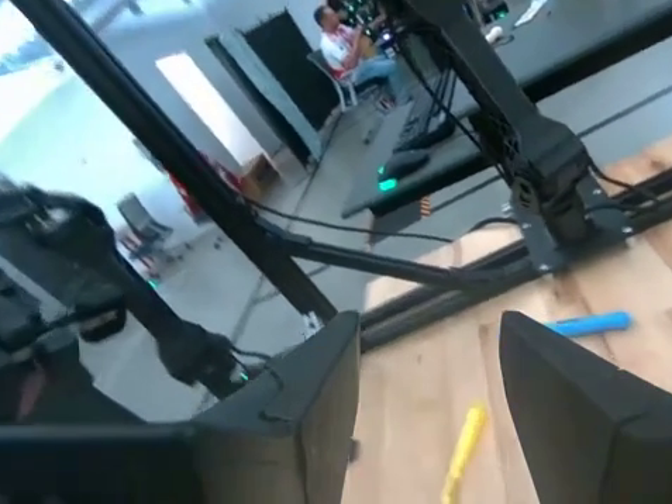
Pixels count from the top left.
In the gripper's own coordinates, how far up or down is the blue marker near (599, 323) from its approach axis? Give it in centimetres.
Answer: down: 18.4
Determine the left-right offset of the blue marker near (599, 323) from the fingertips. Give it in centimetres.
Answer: right: 21.2
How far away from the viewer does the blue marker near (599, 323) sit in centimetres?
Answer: 48.5
